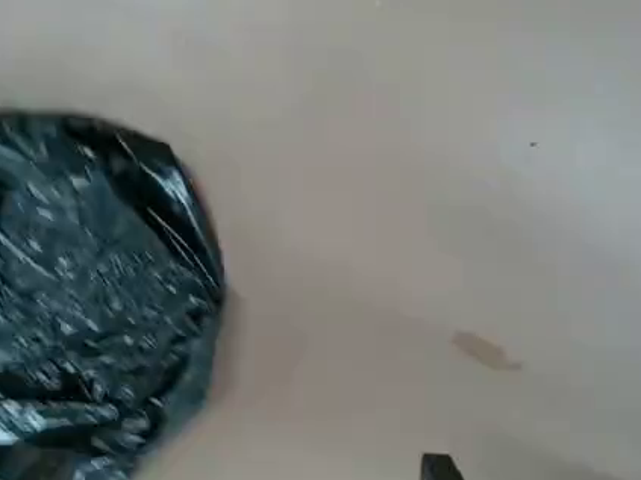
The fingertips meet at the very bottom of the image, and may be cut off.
left or right from the gripper to the black bag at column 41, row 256: left
